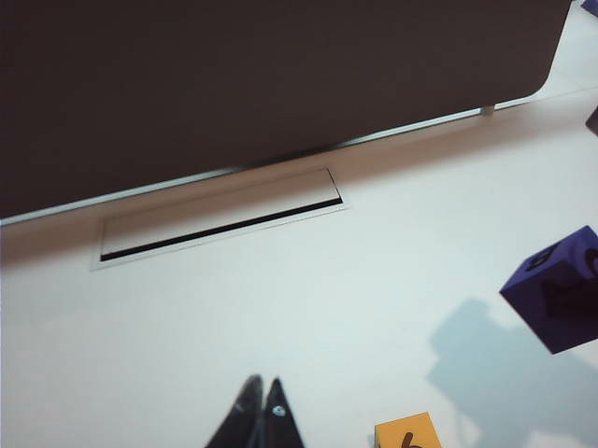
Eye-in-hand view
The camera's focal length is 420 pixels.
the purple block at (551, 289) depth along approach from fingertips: 15.1 centimetres.
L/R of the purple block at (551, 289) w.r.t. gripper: Right.
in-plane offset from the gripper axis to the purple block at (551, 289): Right by 16.1 centimetres / down by 8.6 centimetres.
